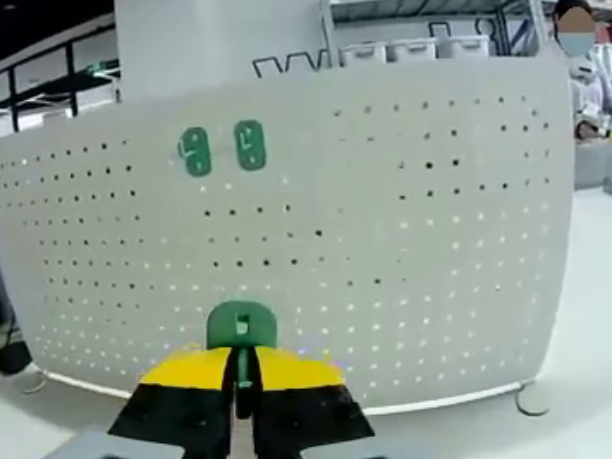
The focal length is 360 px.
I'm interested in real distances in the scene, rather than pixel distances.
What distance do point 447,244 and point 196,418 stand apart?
301 mm

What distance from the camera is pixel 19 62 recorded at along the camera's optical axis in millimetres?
3114

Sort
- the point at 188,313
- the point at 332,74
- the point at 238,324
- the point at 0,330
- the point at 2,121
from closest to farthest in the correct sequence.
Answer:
the point at 238,324
the point at 332,74
the point at 188,313
the point at 0,330
the point at 2,121

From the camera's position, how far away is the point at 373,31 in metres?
2.391

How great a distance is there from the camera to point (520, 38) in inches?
91.41

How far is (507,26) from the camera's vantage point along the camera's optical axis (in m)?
2.358

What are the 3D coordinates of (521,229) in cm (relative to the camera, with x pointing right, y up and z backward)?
(21.6, -0.8, -31.7)

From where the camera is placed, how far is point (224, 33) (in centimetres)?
247.6

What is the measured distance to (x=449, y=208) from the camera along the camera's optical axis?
1.034 ft

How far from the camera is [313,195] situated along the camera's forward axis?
31.8 cm

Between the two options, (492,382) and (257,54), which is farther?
(257,54)

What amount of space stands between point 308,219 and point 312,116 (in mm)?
90

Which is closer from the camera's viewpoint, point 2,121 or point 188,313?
point 188,313

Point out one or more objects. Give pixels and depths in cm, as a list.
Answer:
- pegboard (353,255): 33.3 cm
- green hook (239,329): 12.7 cm

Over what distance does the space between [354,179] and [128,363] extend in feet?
1.145

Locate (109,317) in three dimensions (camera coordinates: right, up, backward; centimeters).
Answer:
(-22.7, -11.2, -38.0)

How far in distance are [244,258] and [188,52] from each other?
2557mm

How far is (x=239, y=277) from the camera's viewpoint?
34.8cm
